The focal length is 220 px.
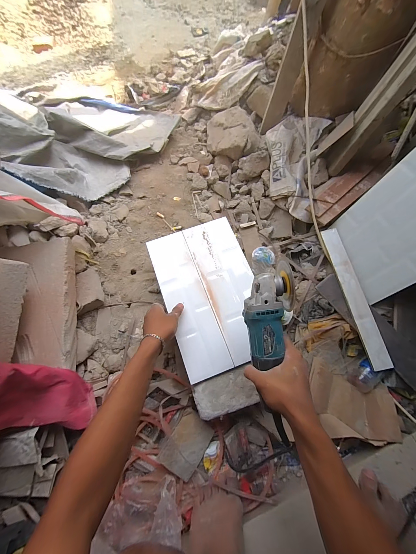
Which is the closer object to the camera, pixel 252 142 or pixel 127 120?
pixel 252 142

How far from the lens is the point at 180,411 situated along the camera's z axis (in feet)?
1.940

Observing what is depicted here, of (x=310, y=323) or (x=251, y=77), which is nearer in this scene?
(x=310, y=323)

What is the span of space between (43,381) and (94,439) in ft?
0.725

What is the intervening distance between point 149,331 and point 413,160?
68.2 cm

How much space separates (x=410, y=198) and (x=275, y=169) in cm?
35.4

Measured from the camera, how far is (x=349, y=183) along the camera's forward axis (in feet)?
2.212

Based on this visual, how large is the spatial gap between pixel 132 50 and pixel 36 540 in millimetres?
1998

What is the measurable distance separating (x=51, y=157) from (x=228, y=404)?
0.952 m

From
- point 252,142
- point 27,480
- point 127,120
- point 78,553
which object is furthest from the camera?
point 127,120

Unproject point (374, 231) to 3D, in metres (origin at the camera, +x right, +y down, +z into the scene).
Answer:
(0.429, -0.117, 0.576)

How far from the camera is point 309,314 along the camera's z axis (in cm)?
64.6

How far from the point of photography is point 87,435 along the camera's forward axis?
0.337 metres

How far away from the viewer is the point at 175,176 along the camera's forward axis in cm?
83.1

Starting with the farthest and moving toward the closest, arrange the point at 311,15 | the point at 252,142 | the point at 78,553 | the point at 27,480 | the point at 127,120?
the point at 127,120
the point at 252,142
the point at 311,15
the point at 27,480
the point at 78,553

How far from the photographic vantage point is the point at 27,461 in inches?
18.24

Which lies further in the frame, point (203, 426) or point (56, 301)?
point (203, 426)

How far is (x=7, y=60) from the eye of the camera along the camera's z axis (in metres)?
1.378

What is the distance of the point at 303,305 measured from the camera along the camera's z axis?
0.657 m

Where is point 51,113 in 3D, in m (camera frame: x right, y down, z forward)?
(-0.510, -0.533, 0.730)

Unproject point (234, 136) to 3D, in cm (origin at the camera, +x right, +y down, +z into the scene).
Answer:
(9.0, -47.4, 75.6)

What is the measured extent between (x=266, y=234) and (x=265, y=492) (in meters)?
0.676

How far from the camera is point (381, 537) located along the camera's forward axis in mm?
279
